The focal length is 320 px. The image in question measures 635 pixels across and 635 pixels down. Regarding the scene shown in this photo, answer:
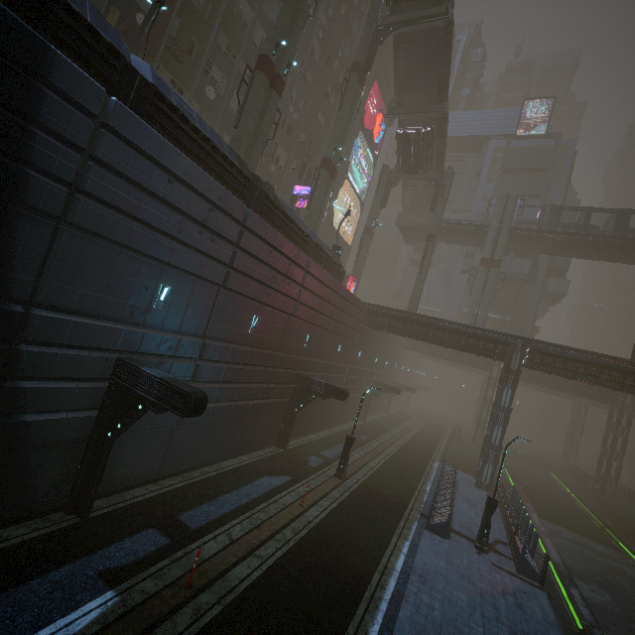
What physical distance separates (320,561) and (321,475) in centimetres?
717

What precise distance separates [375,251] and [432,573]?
6078cm

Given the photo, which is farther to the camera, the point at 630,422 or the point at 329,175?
the point at 630,422

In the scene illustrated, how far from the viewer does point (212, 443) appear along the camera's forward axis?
15.4m

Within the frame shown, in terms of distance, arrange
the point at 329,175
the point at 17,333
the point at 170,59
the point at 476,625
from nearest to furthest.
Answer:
the point at 17,333, the point at 476,625, the point at 170,59, the point at 329,175

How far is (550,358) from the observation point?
23828mm

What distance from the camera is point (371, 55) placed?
27.9m

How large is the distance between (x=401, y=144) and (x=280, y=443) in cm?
3185

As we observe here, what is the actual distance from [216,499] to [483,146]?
6472 cm

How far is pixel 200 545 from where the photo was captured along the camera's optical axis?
33.1 ft

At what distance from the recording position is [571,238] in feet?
117

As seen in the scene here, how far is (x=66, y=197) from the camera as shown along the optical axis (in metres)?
8.09

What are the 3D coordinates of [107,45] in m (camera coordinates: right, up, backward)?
(-5.69, 7.38, -8.60)

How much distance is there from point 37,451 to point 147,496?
4.23 metres

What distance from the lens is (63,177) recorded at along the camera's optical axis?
7906 millimetres

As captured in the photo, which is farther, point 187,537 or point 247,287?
point 247,287

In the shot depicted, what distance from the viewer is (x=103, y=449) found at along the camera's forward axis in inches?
386

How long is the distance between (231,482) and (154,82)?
612 inches

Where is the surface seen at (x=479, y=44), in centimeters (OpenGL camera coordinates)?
(3765, 6344, -7369)

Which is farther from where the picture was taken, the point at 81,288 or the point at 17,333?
the point at 81,288

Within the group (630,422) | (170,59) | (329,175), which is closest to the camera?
(170,59)

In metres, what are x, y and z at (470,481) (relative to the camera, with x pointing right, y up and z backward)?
(12.43, -13.32, -25.75)

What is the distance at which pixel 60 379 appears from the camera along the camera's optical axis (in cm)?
904
